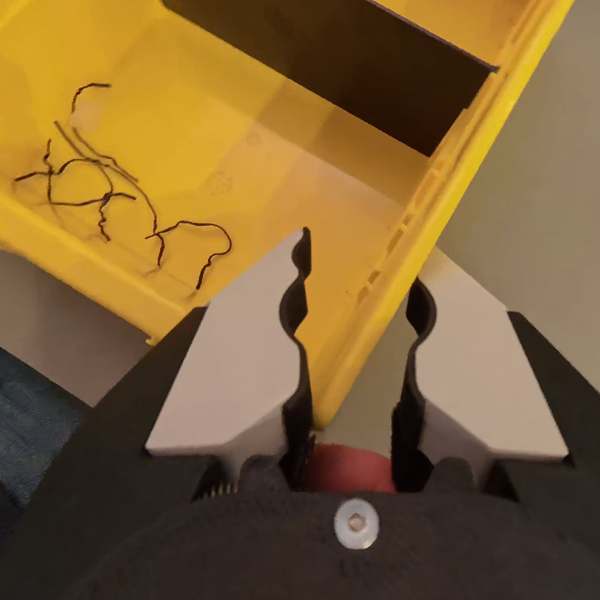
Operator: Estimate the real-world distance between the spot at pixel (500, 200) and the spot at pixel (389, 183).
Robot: 65 mm
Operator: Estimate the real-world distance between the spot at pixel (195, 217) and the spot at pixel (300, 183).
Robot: 58 mm
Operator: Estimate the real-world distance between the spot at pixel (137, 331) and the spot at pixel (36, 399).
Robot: 85 mm
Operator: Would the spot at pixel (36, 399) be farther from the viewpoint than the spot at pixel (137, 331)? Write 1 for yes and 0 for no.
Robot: 1
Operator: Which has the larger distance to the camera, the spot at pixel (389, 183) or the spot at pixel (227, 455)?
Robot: the spot at pixel (389, 183)
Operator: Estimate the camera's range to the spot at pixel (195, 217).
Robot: 202 mm
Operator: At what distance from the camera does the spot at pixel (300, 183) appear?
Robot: 201 mm
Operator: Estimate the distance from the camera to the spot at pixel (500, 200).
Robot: 193 mm
